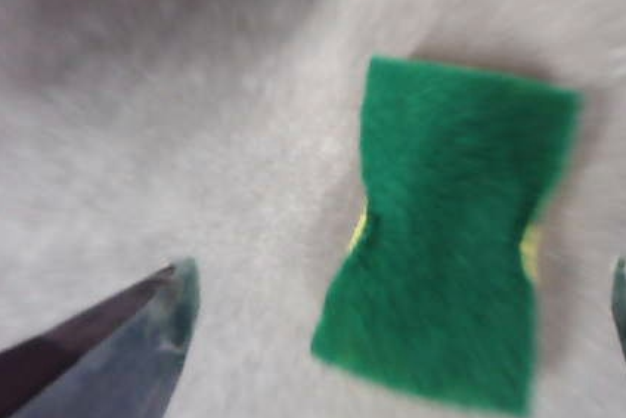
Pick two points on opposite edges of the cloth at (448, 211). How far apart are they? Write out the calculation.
Actual size ≈ 10.1 cm
Endpoints: (416, 396), (474, 69)
Size in the image = √((474 − 416)² + (396 − 69)²) = 332 px
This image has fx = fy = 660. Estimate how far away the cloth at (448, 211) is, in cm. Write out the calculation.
Depth = focal length × actual size / size in the image = 660 × 10.1 / 332 = 20.1 cm
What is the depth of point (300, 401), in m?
0.24
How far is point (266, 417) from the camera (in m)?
0.24
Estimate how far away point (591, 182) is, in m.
0.23
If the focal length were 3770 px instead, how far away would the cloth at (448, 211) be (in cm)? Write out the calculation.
Depth = focal length × actual size / size in the image = 3770 × 10.1 / 332 = 114.7 cm
